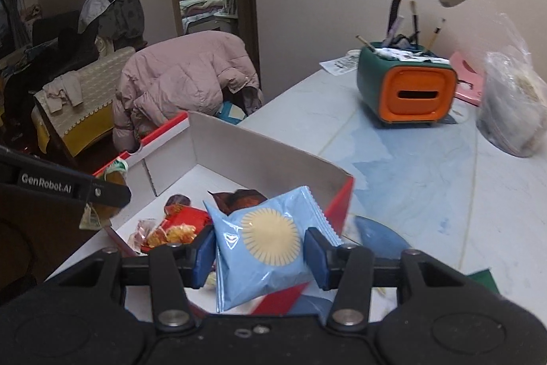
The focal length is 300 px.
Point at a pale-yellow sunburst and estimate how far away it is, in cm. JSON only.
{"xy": [268, 243], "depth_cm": 13.4}
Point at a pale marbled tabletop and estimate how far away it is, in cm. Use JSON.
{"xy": [486, 211], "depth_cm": 38.4}
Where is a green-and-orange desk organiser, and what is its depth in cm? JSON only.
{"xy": [407, 88], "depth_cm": 50.8}
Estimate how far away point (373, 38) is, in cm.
94.4
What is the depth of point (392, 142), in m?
0.533
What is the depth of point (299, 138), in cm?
55.4
